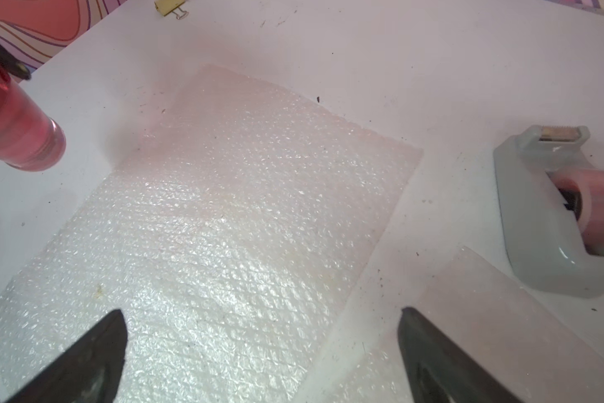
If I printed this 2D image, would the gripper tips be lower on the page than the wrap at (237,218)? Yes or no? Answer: Yes.
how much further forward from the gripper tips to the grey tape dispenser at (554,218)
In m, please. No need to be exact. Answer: Roughly 0.10 m ahead of the tips.
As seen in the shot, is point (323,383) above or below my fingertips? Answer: In the shot, point (323,383) is below the fingertips.
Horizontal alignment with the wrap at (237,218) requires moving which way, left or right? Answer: Left, that's it.
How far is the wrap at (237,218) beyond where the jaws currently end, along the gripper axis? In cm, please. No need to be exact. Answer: About 18 cm along the axis.
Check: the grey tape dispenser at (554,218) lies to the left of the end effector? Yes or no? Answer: No
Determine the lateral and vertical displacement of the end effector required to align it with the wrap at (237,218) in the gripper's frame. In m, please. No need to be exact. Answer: The in-plane displacement from the gripper axis to the wrap at (237,218) amounts to 0.03 m to the left and 0.09 m down.
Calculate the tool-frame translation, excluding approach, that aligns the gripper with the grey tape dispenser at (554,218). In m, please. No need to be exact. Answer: The gripper should go 0.20 m to the right and 0.03 m down.
